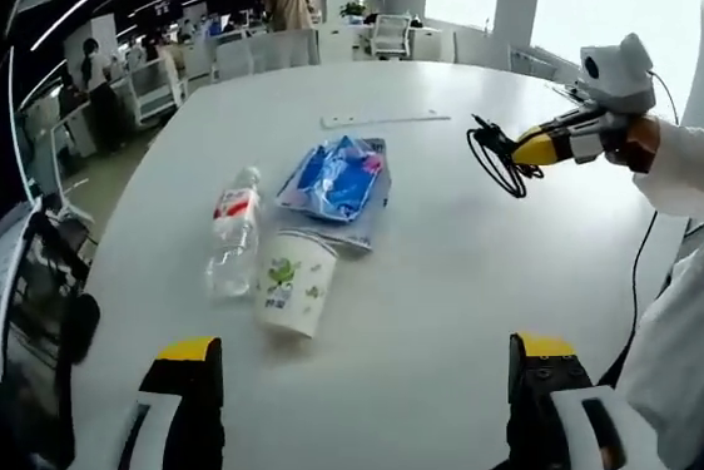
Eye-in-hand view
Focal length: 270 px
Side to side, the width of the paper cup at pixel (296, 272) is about 5.9 cm.
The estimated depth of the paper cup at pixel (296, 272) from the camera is 20.4 cm.
